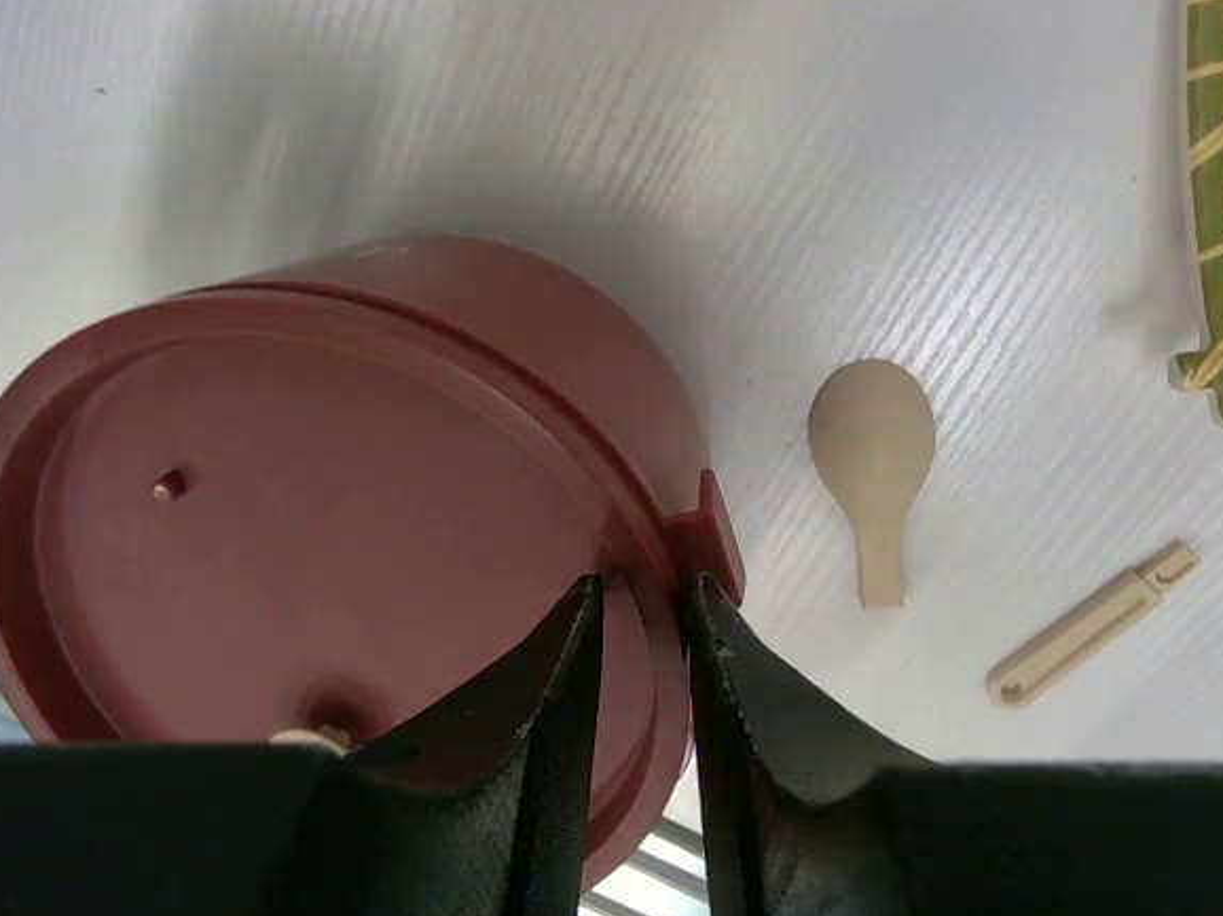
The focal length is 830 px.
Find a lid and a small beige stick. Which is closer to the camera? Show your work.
Lid: pixel (278, 510), depth: about 15.8 cm
Small beige stick: pixel (1135, 593), depth: about 24.0 cm
Comparison: 15.8 < 24.0
Answer: lid
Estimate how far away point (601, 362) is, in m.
0.177
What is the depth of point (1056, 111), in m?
0.196
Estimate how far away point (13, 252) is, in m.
0.242
